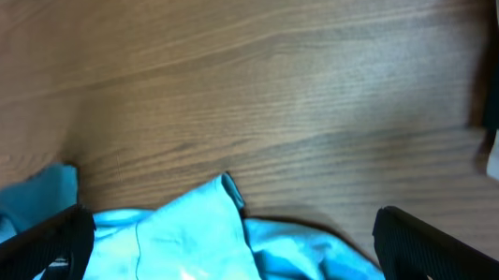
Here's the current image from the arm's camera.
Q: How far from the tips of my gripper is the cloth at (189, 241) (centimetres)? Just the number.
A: 26.4
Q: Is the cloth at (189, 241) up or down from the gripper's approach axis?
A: down
